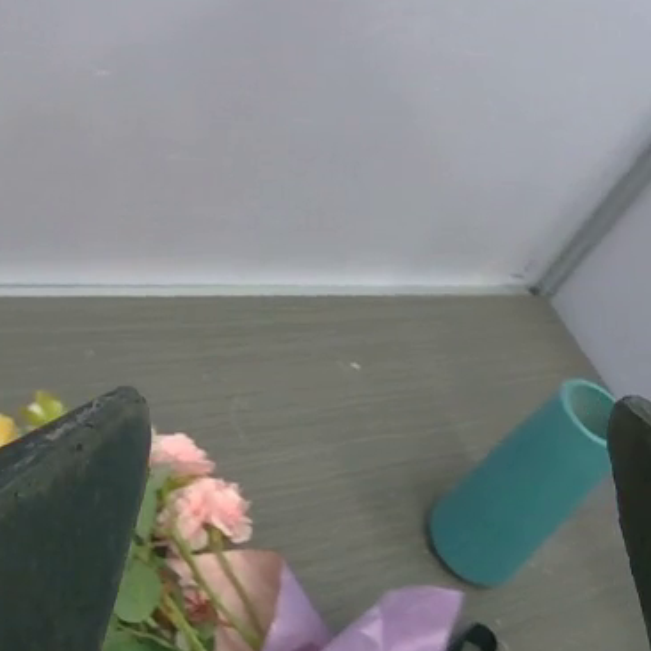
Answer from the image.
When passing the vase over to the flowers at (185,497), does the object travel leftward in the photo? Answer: yes
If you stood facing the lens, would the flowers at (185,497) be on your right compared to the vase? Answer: yes
